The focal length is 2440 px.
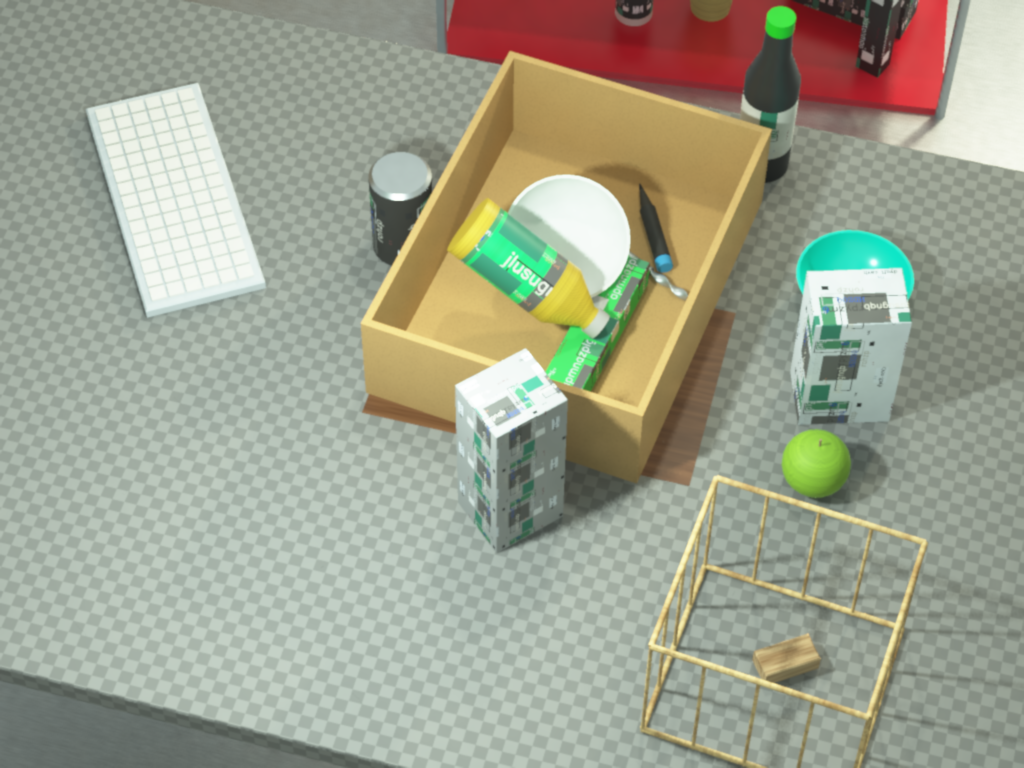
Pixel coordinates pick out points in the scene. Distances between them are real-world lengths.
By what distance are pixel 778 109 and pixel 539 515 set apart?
1.740ft

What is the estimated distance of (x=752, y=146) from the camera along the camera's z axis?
261.3cm

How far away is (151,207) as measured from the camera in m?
2.659

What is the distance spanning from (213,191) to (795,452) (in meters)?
0.712

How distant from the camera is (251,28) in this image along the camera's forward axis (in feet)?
9.311

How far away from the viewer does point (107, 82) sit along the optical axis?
9.146ft

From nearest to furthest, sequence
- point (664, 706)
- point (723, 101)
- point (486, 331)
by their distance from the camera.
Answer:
point (664, 706)
point (486, 331)
point (723, 101)

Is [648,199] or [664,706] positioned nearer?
[664,706]

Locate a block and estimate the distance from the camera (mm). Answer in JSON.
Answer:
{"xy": [786, 659], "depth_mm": 2334}

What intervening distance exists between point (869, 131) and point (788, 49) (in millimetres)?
1331

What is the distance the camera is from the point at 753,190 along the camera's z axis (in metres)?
2.604

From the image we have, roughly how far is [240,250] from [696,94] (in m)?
1.441

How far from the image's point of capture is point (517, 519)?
7.870 feet

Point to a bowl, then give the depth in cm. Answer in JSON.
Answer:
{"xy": [578, 225], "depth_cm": 258.6}

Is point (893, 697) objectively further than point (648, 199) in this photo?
No

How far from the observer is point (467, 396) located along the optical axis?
228.5cm

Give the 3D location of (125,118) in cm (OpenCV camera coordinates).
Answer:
(-43.3, -29.7, 273.4)

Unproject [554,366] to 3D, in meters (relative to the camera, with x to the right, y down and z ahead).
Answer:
(0.044, -0.018, 2.510)

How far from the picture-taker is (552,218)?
2.584 metres
